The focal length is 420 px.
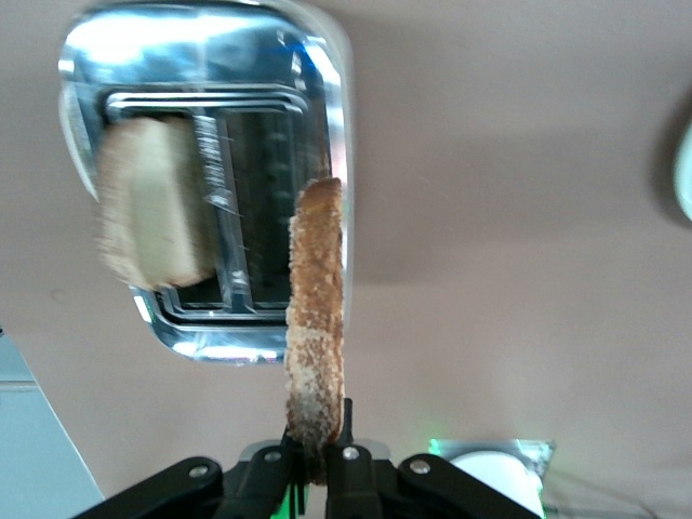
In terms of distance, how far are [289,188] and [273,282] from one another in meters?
0.07

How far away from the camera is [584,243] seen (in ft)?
1.54

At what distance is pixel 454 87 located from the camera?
0.39 metres

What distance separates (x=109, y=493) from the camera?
750 mm

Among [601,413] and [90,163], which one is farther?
[601,413]

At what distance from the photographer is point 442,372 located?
1.887ft

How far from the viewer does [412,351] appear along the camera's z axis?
1.823ft

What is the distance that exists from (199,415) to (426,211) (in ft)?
1.50

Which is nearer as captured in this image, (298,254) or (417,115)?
(298,254)

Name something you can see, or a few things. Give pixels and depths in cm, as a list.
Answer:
- toast slice (317, 323): 12.0 cm

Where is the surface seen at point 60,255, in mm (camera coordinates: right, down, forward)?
(-338, -10, 485)

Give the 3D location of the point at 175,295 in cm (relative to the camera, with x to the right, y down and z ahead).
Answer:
(-12.2, 2.2, 29.3)

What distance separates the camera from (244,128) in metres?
0.24

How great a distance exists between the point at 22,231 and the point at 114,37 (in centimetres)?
37.2

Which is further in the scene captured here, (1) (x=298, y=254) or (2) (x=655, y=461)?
(2) (x=655, y=461)

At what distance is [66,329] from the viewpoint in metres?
0.54

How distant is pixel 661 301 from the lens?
50.7cm

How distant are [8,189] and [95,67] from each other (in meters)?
0.33
